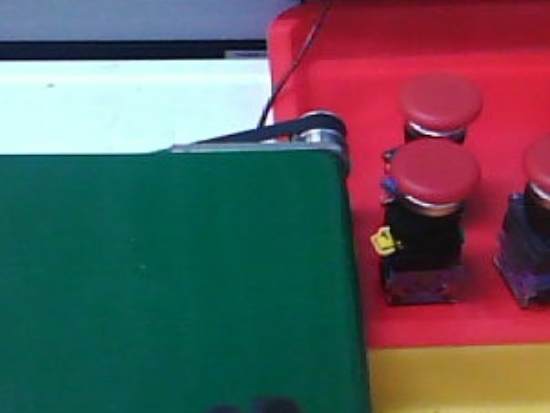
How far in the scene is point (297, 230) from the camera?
14.23 inches

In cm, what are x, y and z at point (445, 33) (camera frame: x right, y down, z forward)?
(10.2, -10.4, 54.7)

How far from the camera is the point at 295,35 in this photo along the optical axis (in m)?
0.53

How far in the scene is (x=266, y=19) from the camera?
0.55m

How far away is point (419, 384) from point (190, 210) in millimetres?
121

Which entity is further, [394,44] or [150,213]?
[394,44]

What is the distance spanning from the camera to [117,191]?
14.79 inches

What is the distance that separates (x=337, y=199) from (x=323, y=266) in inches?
1.51

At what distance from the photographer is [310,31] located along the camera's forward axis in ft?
1.75

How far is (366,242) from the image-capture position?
449mm

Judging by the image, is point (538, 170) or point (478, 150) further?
point (478, 150)

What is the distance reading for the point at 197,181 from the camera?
381mm

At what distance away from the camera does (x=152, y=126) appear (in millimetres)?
514

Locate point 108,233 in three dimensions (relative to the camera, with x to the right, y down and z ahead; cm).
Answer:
(-6.7, 1.1, 36.0)

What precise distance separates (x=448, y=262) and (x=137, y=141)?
19.8cm

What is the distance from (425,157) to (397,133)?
0.420 feet

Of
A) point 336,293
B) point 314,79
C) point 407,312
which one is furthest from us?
point 314,79

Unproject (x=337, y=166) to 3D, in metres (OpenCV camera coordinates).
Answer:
(0.027, -0.017, 0.390)

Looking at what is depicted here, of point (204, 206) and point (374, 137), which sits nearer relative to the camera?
point (204, 206)

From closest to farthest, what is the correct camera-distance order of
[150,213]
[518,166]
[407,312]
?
[150,213] < [407,312] < [518,166]

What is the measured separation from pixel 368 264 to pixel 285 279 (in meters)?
0.10

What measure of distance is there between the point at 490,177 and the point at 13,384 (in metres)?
0.28

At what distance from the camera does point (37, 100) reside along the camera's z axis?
0.53 meters
